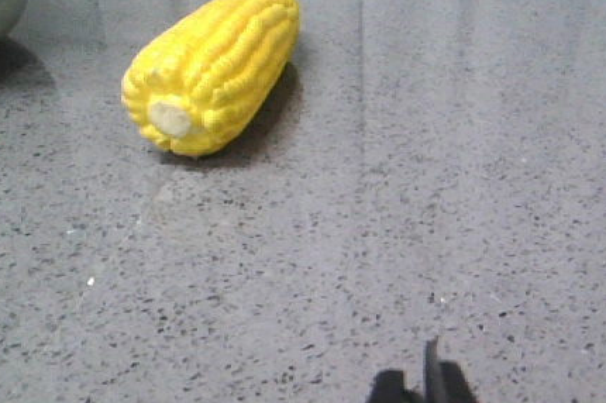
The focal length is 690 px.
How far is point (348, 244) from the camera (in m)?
0.251
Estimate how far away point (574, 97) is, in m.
0.374
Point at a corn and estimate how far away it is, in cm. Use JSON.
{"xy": [213, 48], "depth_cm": 28.8}
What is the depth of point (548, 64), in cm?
41.7
